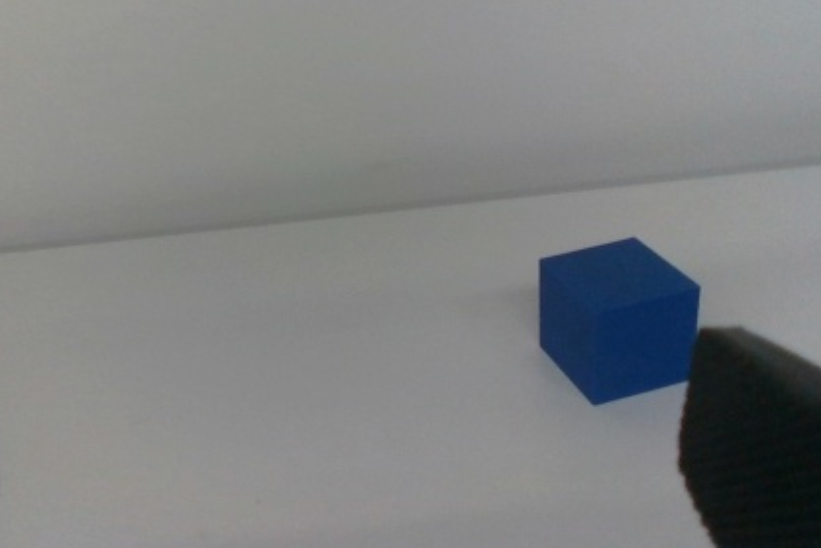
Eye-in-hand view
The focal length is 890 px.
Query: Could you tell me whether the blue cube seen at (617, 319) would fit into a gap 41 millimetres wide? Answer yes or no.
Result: No.
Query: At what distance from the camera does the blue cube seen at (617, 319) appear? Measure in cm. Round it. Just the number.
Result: 39
